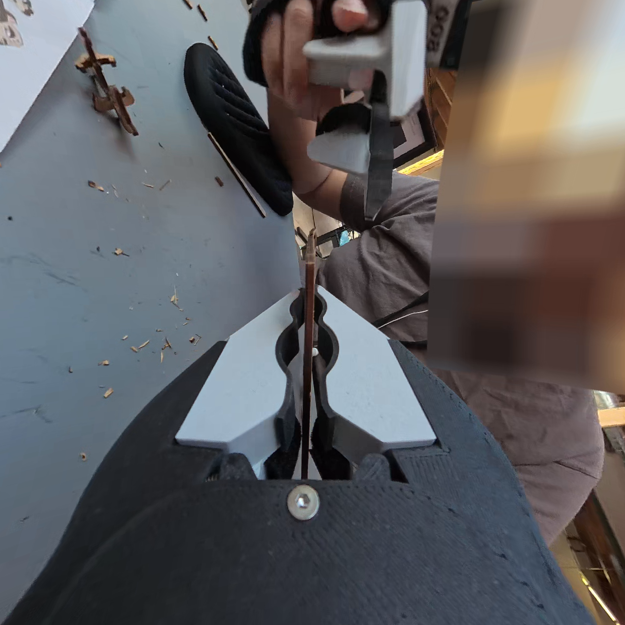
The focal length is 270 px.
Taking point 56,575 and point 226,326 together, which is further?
point 226,326

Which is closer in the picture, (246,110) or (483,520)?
(483,520)

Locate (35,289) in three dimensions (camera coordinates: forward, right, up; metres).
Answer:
(0.106, -0.108, 0.009)

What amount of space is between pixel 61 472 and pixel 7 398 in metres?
0.032

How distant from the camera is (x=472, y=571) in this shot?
0.042 metres

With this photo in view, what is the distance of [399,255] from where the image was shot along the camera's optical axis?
38.4cm

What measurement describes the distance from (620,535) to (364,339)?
617.7 centimetres

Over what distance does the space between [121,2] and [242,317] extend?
25.1 centimetres

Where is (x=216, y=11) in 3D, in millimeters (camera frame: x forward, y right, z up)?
(378, -134, 419)

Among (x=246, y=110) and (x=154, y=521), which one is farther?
(x=246, y=110)

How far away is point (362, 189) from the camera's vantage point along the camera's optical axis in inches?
16.41

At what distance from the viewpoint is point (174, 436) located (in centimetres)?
6.6

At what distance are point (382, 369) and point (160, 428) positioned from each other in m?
0.063

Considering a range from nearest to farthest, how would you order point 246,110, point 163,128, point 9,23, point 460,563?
point 460,563, point 9,23, point 163,128, point 246,110

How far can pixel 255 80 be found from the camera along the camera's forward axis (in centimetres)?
20.2

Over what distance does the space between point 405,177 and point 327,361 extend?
1.421ft

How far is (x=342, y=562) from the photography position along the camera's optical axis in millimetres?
43

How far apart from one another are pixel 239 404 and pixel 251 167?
297 millimetres

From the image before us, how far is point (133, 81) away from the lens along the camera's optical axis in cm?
18.9

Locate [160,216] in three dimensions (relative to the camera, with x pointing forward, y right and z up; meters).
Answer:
(0.176, -0.099, 0.063)

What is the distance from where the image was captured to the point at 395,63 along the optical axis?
4.80 inches

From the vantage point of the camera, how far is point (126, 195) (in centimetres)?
15.6

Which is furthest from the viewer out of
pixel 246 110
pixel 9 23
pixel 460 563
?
pixel 246 110
